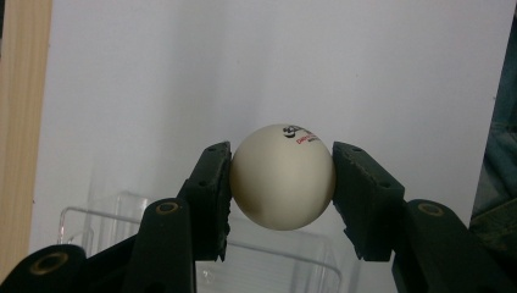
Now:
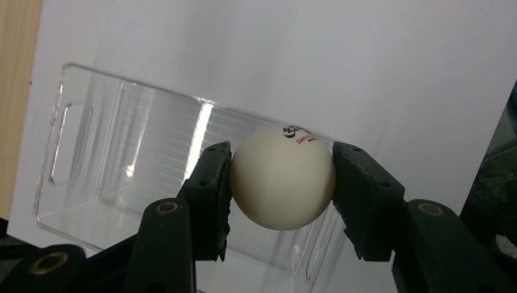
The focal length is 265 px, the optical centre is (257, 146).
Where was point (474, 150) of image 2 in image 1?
hidden
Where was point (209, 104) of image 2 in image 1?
hidden
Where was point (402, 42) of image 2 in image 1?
[375, 133]
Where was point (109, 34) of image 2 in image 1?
[102, 150]
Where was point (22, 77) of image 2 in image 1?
[26, 194]
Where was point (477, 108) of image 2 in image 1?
[455, 187]
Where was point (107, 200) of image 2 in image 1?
out of view
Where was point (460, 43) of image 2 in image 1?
[428, 130]
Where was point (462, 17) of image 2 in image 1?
[425, 107]
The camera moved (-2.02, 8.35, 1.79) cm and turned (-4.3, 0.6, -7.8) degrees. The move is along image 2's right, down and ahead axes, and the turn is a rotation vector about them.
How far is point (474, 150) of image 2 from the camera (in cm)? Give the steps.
In image 1: hidden, so can't triangulate
Estimated depth ≈ 25.1 cm
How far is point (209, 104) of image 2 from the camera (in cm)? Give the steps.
In image 1: hidden, so can't triangulate
Estimated depth ≈ 29.0 cm
